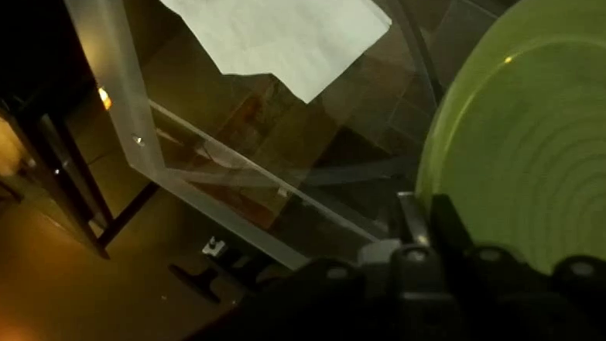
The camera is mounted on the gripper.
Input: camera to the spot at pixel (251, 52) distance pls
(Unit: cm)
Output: 54.4 cm
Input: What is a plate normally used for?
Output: It is normally used for serving and eating food.
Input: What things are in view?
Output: A glass table, a white sheet of paper or cloth, a round green dish, and part of a black gripper are in view.
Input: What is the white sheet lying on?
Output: A glass tabletop
